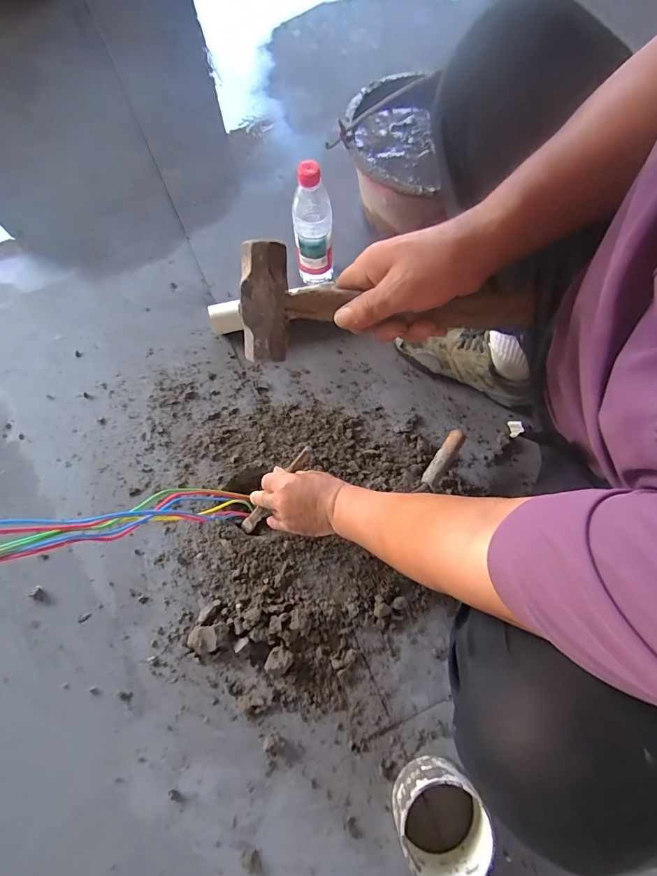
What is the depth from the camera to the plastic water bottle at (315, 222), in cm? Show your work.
Opposite edges: (310, 159), (314, 285)
Physical span parallel to the image plane ≈ 21.0 cm
Apparent span = √((314 − 310)² + (285 − 159)²) = 126 px
Focal length ≈ 410 px
Distance = focal length × physical span ÷ apparent span = 410 × 21.0 ÷ 126 = 68.3 cm
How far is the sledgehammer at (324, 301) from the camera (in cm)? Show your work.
Opposite edges: (239, 299), (532, 299)
Physical span parallel to the image plane ≈ 26.4 cm
Apparent span = 532 − 239 = 293 px
Distance = focal length × physical span ÷ apparent span = 410 × 26.4 ÷ 293 = 36.9 cm
